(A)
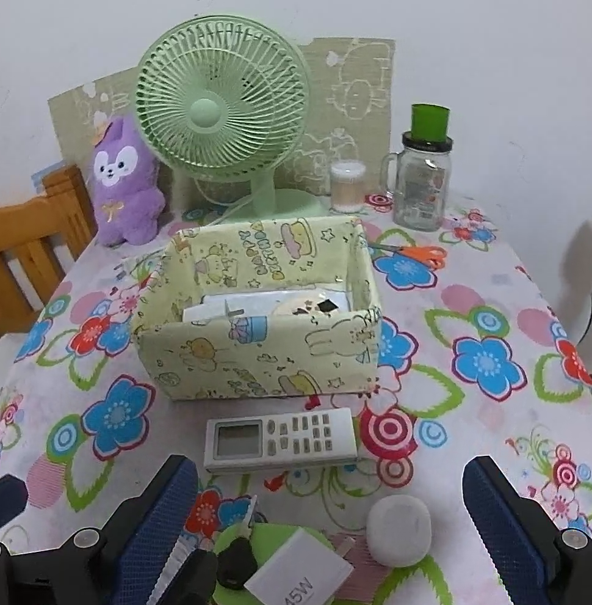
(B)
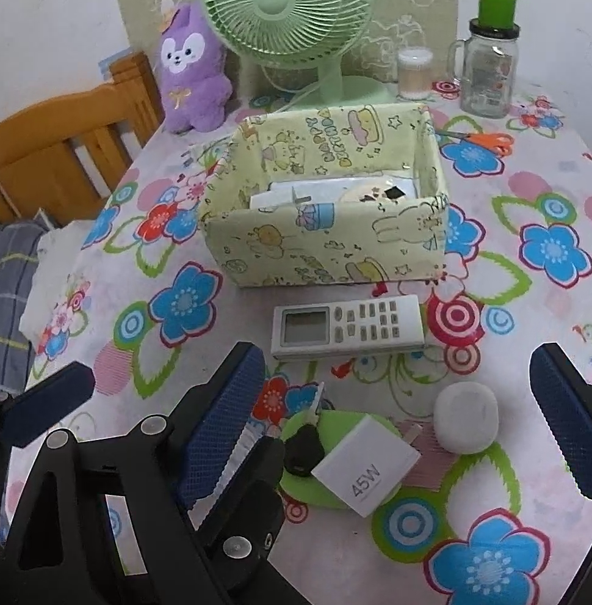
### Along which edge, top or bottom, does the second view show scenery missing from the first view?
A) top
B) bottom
B) bottom

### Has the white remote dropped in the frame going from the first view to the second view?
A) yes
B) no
B) no

